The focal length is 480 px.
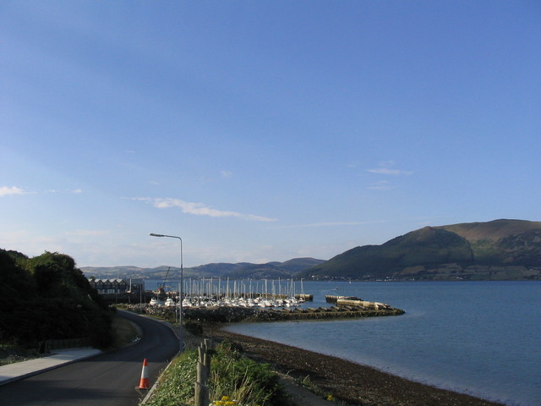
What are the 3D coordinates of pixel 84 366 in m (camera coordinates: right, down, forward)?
(-10.07, 8.84, 25.98)

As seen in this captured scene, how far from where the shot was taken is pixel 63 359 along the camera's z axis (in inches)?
1105

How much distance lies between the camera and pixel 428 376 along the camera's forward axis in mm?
37375

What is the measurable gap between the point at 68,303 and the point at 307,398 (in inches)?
872

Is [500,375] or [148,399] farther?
[500,375]

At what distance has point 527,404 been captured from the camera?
97.0 feet

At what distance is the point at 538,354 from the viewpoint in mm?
48375

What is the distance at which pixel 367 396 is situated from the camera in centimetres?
2862

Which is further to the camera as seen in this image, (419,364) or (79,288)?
(79,288)

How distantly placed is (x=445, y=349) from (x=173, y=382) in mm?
41954

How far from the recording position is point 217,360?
1692 cm

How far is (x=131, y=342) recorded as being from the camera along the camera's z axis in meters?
42.5

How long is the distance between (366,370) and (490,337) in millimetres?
31654

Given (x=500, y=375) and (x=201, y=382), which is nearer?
(x=201, y=382)

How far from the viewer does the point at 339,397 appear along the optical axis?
27.1 meters

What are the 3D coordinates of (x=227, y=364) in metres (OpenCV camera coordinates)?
(-1.47, 5.53, 16.52)

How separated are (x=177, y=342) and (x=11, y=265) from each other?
15.2 metres

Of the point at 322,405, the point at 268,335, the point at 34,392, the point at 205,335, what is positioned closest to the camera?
the point at 34,392

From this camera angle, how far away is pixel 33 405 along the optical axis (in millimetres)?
15633

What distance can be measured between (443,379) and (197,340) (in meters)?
21.4

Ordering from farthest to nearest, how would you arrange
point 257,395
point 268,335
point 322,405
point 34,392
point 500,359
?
point 268,335, point 500,359, point 322,405, point 34,392, point 257,395

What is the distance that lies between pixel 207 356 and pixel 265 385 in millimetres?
3124

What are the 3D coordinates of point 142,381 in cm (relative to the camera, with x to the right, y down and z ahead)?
(-511, 714, 1920)
